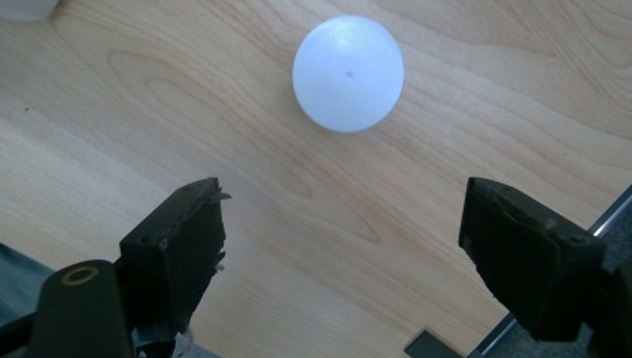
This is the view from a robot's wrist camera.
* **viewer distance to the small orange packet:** no small orange packet in this image
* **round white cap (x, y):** (348,72)
